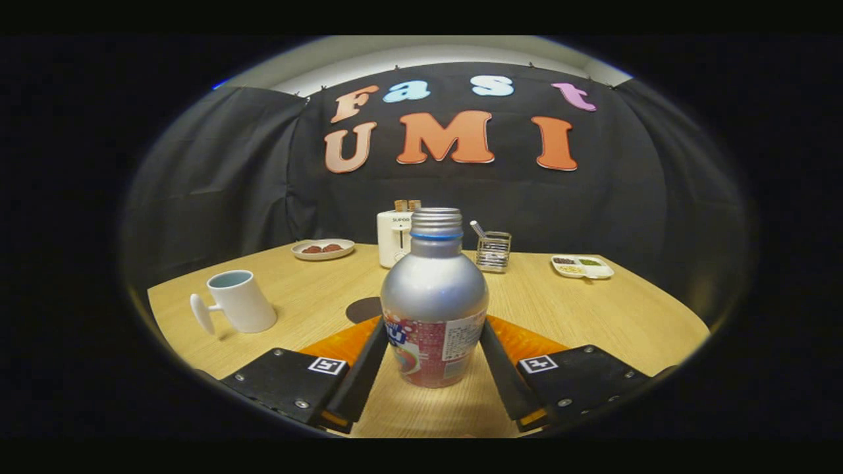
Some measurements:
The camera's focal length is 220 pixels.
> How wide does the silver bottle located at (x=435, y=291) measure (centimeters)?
6.1
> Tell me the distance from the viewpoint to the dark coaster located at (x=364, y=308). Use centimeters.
30.4
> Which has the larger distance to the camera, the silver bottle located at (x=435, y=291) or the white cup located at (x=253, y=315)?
white cup
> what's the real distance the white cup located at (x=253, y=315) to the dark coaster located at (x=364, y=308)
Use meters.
0.168
